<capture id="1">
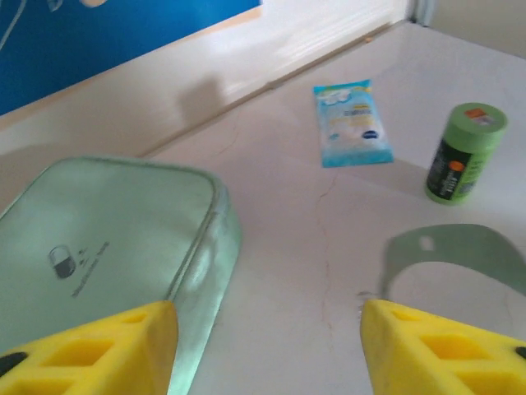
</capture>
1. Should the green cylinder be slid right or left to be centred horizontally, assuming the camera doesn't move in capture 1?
left
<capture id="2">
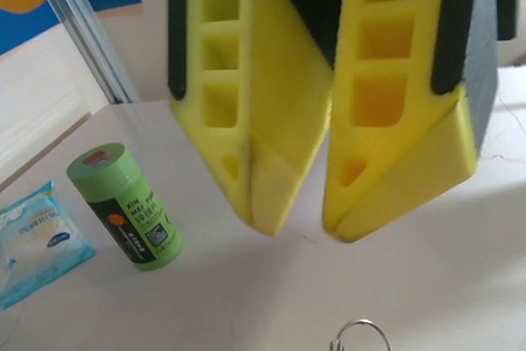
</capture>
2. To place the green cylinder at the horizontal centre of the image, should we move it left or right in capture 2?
right
